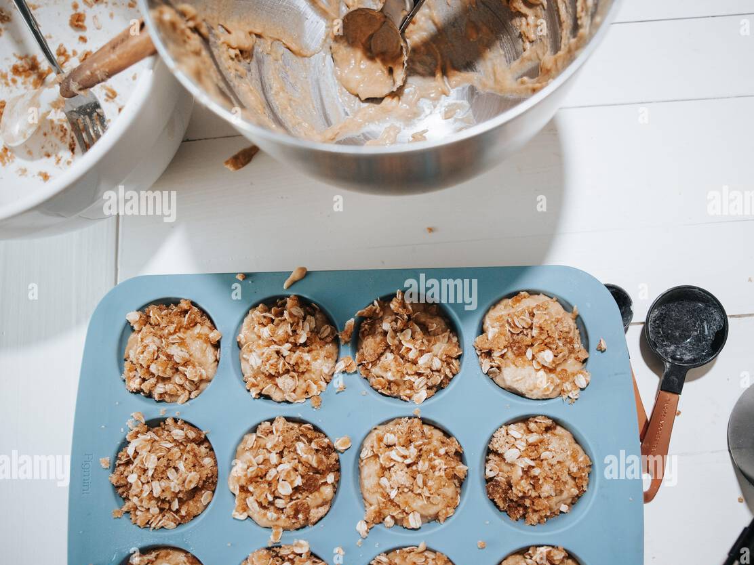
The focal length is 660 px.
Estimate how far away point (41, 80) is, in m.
0.414
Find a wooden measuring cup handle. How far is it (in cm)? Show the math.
Position in the image: (658, 440)
Opposite edges: (648, 503), (667, 391)
Span in pixels = sqrt((667 - 648)**2 + (503 - 391)**2) = 114 px
Physical span ~ 6.9 cm
Depth = focal length * physical span / span in pixels = 660 * 6.9 / 114 = 39.9 cm
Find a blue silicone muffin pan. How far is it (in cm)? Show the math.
Position in the image: (354, 416)
Opposite edges: (76, 425), (637, 433)
Span in pixels = sqrt((637 - 76)**2 + (433 - 425)**2) = 561 px
Physical span ~ 32.3 cm
Depth = focal length * physical span / span in pixels = 660 * 32.3 / 561 = 38.0 cm
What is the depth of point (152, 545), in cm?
37.6
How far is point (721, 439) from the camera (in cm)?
42.2
